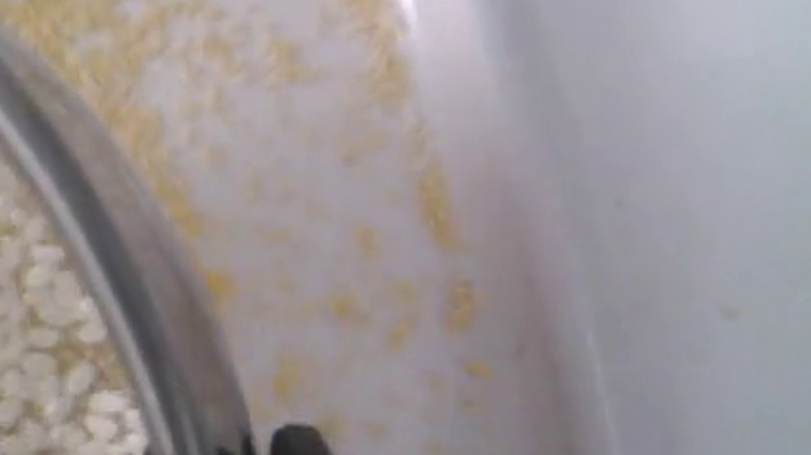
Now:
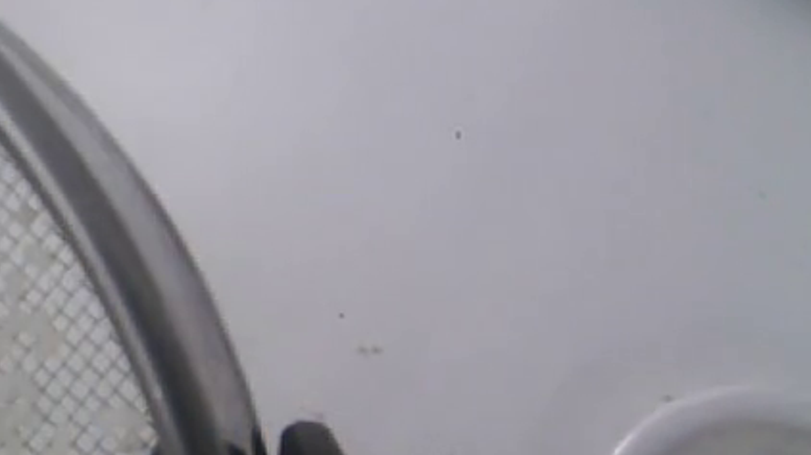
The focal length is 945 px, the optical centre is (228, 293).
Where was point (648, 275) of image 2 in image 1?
out of view
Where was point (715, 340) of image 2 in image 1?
out of view
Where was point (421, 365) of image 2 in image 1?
out of view
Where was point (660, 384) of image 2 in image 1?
out of view
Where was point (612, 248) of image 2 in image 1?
out of view
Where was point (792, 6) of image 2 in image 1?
out of view
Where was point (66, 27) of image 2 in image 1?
out of view
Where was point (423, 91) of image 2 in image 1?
out of view
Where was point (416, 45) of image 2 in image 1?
out of view
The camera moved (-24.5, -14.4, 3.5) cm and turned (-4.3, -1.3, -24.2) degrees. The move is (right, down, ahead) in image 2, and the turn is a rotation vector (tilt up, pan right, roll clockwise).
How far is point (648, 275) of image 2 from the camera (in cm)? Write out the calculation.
In image 1: out of view, so can't triangulate
Estimated depth ~ 18.9 cm
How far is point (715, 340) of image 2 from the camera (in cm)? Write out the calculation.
In image 1: out of view, so can't triangulate
Estimated depth ~ 18.5 cm
